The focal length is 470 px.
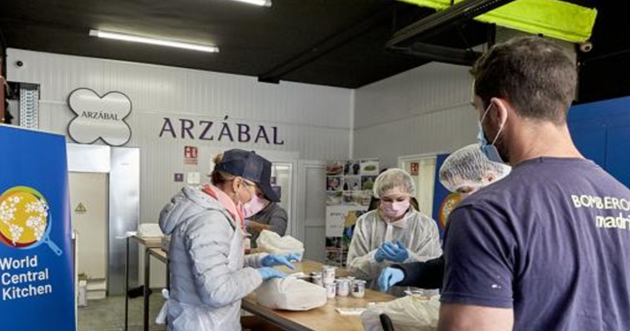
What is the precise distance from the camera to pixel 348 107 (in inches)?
336

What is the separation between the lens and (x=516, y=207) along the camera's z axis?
88 cm

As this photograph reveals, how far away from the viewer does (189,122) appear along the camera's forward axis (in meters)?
7.29

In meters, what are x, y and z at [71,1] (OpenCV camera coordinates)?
(-2.44, -1.64, 4.73)

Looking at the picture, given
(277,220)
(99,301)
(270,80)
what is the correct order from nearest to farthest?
(277,220) < (99,301) < (270,80)

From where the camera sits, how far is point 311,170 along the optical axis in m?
8.22

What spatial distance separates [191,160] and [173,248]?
5.54 meters

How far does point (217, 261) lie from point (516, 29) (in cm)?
381

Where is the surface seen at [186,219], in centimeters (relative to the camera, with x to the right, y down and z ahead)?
(-52, 22, 189)

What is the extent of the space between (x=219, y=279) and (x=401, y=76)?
19.6 feet

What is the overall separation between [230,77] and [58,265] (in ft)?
15.9

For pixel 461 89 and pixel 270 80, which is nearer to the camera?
pixel 461 89

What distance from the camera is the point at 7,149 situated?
119 inches

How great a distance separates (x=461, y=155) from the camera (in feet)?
7.40

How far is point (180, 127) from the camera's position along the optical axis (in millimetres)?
7251

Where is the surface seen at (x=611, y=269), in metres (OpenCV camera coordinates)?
(0.58, 0.20, 0.92)

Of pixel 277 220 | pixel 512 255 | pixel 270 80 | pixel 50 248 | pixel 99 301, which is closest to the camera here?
pixel 512 255

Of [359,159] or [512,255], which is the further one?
[359,159]

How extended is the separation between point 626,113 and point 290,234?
5590 mm

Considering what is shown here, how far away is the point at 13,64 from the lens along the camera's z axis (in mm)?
6242

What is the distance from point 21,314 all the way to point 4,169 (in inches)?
37.4

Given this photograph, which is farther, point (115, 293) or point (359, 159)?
point (359, 159)

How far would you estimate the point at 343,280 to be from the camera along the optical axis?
7.93 ft
